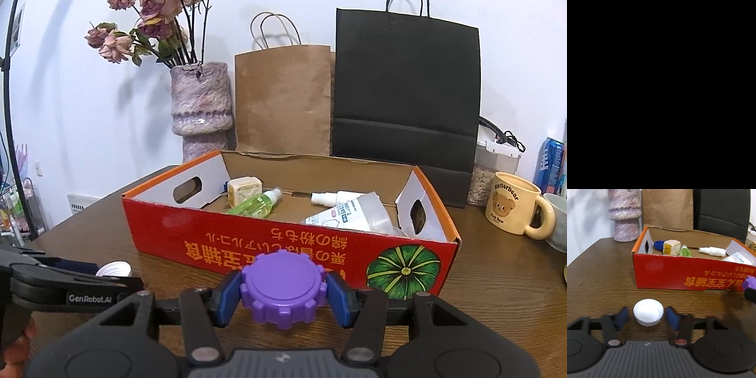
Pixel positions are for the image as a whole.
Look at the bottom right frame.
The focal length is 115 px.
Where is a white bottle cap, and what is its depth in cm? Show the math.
Pixel: (648, 314)
Opposite edges: (635, 318), (662, 305)
Size in the image = sqrt((662 - 635)**2 + (318 - 305)**2) = 30 px
Actual size ~ 4.0 cm
Distance from the camera = focal length * actual size / size in the image = 115 * 4.0 / 30 = 15.3 cm
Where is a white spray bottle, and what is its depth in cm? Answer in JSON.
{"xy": [712, 251], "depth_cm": 31.9}
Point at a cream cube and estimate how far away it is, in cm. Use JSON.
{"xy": [671, 247], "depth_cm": 29.2}
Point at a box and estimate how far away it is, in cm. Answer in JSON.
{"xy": [671, 273], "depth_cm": 18.3}
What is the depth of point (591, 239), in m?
0.543
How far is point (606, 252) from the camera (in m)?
0.357
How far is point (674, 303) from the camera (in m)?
0.183
